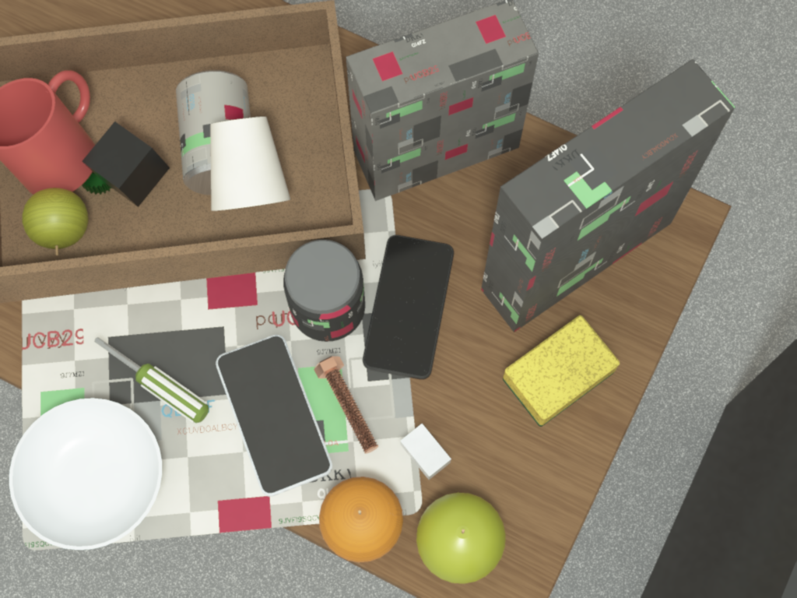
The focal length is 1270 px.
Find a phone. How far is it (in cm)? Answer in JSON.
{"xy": [273, 415], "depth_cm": 124.8}
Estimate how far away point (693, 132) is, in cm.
105.7
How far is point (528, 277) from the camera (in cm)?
112.4
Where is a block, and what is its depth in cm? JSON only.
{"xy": [425, 452], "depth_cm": 122.6}
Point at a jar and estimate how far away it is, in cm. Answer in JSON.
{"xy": [324, 290], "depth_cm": 118.9}
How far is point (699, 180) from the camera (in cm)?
202.6
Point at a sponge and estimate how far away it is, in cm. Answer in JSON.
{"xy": [560, 371], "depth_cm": 123.3}
